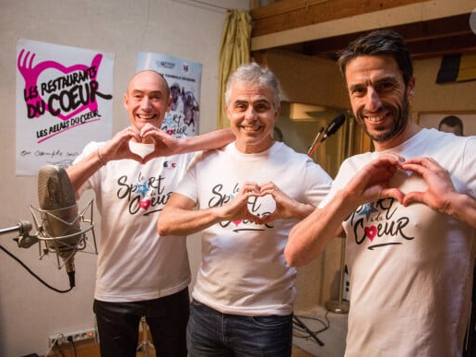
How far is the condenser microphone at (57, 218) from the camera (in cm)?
99.3
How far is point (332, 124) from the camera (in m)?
2.488
